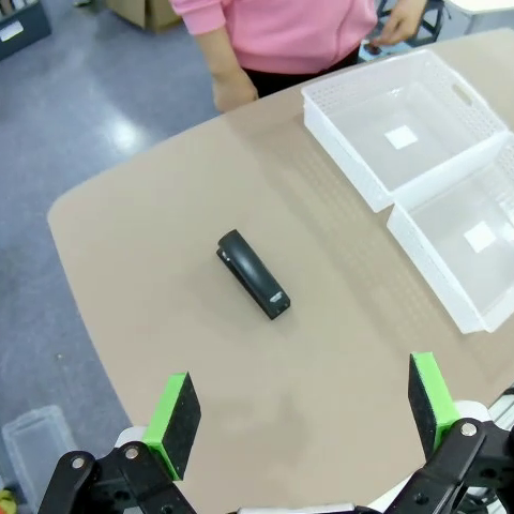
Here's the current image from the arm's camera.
What's the grasp width for the black stapler? Measure in mm. No need to be exact. Tell me briefly.
Answer:
The width of the black stapler is 34 mm.
What is the depth value of the black stapler? Measure in mm. No need to be exact. Use a full sentence.
Answer:
The photo places the black stapler at a depth of 460 mm.
longest dimension the black stapler
Measure in mm. No need to be exact. Tell me briefly.
Answer:
The estimated length of the black stapler is 116 mm.
Give me the range from the camera to the counter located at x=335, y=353. Measure in mm. No need to be exact. Tell me briefly.
Answer:
The depth of the counter is 479 mm.
